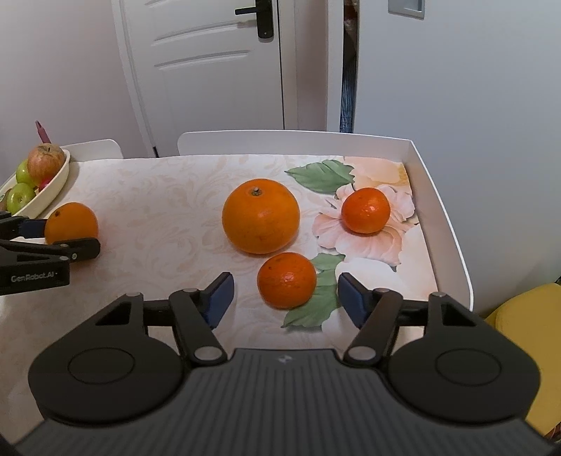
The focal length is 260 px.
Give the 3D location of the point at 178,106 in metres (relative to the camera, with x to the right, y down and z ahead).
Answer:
(-0.531, -0.558, 1.164)

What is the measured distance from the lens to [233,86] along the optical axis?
106.5 cm

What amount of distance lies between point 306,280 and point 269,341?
0.045 metres

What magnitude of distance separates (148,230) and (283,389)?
0.713 feet

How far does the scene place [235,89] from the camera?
107.6 cm

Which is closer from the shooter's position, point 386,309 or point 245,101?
point 386,309

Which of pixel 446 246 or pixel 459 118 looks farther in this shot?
pixel 459 118

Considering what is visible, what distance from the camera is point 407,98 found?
0.933 feet

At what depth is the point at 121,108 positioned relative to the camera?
3.565ft

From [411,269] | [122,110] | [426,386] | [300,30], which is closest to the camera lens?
[426,386]

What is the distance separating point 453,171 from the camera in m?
0.343

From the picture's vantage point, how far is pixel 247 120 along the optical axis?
118.0cm

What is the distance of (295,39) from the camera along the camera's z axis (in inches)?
34.69

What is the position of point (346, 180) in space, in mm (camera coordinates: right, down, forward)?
(63, -38, 260)

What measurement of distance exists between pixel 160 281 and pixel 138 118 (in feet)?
4.548

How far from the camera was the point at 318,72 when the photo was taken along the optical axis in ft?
3.187

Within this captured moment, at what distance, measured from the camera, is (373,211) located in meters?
0.191

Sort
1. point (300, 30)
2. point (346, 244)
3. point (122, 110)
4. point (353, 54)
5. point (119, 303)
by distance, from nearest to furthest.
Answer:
point (119, 303) → point (346, 244) → point (353, 54) → point (300, 30) → point (122, 110)

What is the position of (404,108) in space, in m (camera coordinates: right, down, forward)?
(0.158, -0.142, 0.295)

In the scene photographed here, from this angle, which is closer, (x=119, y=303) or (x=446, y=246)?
(x=119, y=303)

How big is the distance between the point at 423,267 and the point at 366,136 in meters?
0.148

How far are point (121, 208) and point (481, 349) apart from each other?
307 mm

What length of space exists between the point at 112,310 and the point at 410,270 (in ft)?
0.610
